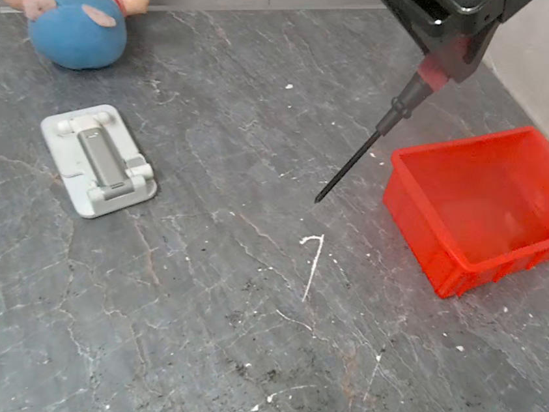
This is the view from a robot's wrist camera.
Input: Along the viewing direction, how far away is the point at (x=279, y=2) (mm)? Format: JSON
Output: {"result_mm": 717}
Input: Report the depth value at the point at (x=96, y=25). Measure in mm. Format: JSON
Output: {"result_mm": 449}
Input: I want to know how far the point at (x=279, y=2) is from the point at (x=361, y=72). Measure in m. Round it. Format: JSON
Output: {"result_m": 0.23}
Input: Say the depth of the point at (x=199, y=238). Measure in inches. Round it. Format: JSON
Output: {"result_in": 15}
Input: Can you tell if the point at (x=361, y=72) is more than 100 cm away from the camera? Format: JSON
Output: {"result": false}
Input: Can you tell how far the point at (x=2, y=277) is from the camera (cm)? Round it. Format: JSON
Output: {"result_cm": 35}
